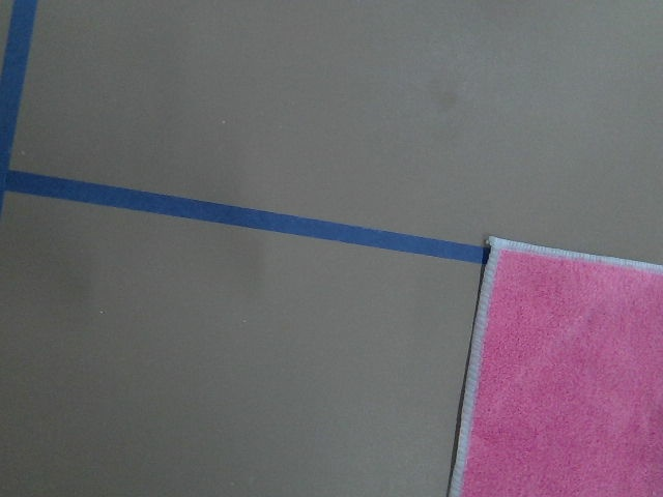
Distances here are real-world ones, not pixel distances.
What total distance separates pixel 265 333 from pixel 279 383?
2.8 cm

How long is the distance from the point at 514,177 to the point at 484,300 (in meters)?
0.077

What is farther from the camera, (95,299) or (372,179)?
(372,179)

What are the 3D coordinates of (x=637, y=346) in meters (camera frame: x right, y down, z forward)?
(0.201, 0.063, 0.314)

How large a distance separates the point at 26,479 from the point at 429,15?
1.062ft

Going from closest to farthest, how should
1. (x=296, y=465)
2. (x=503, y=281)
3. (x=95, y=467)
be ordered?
(x=95, y=467), (x=296, y=465), (x=503, y=281)

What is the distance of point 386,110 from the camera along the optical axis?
27.3 cm

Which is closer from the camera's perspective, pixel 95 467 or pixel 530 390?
pixel 95 467

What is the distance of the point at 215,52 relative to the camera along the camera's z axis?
0.250m

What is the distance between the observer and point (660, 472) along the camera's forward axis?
12.44 inches

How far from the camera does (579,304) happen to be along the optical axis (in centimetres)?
30.3

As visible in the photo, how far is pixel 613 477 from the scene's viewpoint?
0.307 meters

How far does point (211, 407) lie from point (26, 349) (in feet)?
0.304

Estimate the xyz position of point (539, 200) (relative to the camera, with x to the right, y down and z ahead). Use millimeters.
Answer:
(128, -31, 297)

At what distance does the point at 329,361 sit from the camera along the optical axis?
0.869 ft

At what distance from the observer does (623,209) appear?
312 millimetres

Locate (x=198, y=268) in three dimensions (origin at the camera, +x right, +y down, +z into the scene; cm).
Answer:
(-6.9, 0.9, 24.8)

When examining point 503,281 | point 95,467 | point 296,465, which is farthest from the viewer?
point 503,281

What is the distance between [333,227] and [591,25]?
0.706ft

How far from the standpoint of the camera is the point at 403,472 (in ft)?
0.903

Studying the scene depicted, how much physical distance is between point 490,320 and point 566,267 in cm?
6.2

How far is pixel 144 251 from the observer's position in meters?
0.242
